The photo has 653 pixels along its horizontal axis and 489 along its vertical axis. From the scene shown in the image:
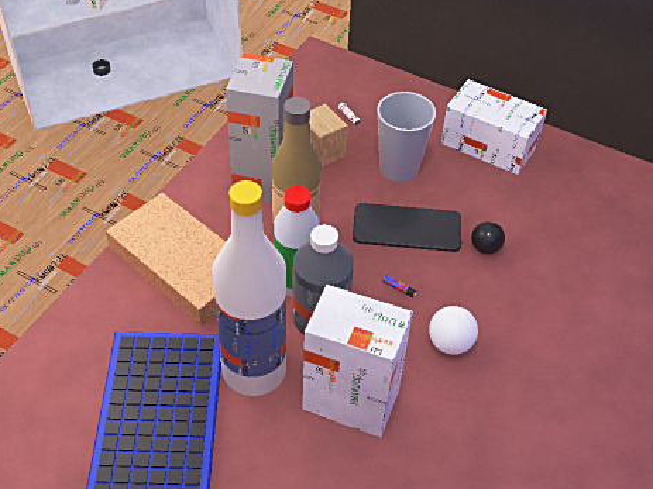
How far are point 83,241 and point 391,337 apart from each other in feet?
4.984

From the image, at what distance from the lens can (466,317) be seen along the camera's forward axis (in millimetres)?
1082

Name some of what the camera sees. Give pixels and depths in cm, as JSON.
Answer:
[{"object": "box", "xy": [171, 254], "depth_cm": 115.3}, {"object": "bottle", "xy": [318, 272], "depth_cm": 103.6}, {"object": "ball", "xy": [453, 330], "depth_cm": 107.4}]

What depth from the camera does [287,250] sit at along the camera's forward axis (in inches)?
43.12

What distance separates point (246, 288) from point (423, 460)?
0.288 metres

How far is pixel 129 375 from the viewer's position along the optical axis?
1.062m

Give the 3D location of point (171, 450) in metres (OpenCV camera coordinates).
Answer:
(-0.169, 0.224, 0.999)

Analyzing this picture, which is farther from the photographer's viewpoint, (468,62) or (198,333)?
(468,62)

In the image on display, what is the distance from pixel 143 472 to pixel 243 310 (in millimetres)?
212

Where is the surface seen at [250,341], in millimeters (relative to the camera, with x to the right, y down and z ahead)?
(-81, 104, 983)

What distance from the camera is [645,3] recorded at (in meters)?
1.358

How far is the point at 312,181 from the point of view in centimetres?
110.8

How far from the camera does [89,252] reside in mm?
2271

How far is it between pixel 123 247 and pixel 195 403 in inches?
9.52

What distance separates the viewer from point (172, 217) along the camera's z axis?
119.2cm

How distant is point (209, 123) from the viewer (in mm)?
2589
